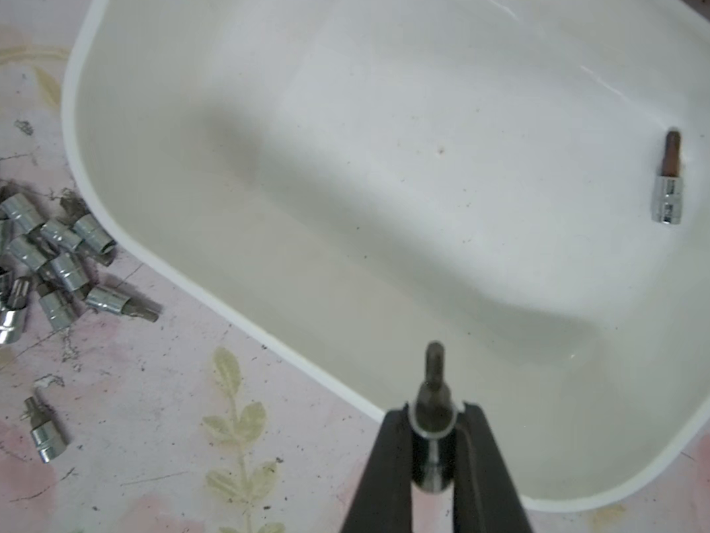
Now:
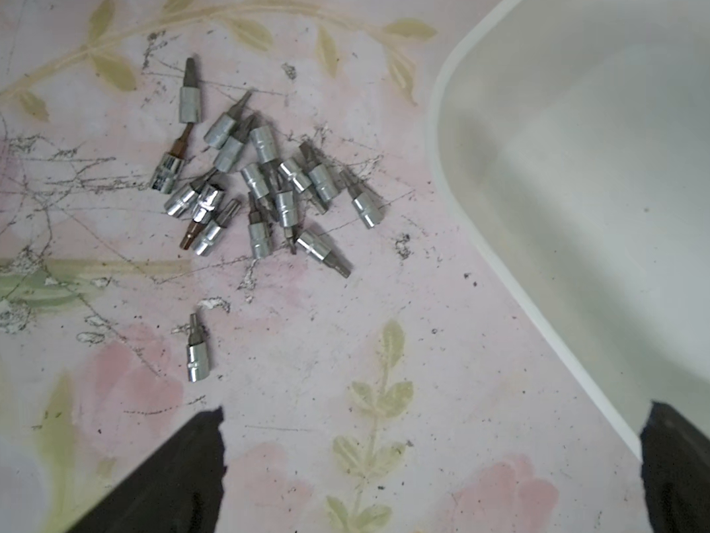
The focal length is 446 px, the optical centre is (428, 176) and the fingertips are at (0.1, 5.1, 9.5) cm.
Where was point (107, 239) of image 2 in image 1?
out of view
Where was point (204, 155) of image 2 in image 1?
out of view
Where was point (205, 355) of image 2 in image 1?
[55, 432]
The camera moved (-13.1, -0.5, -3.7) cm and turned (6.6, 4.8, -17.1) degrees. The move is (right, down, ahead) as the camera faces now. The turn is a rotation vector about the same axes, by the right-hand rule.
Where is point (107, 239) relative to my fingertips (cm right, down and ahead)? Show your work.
Match in image 1: out of view, so can't triangulate
Estimated depth ≈ 24.9 cm
Right of the camera ≈ -18.0 cm
Down from the camera ≈ 3.3 cm
Offset = (right, down, depth) - fingertips = (-18.0, 3.3, 24.9) - (0.1, 5.1, 9.5) = (-18.1, -1.8, 15.4) cm
Between the fingers? no
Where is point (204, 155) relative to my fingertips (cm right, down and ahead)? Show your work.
Match in image 1: out of view, so can't triangulate
Estimated depth ≈ 24.8 cm
Right of the camera = (x - centre x) × depth / focal length = (204 - 428) × 24.8 / 446 = -12.5 cm
Down from the camera = (y - centre y) × depth / focal length = (155 - 176) × 24.8 / 446 = -1.2 cm
Offset = (right, down, depth) - fingertips = (-12.5, -1.2, 24.8) - (0.1, 5.1, 9.5) = (-12.6, -6.3, 15.3) cm
Between the fingers? no
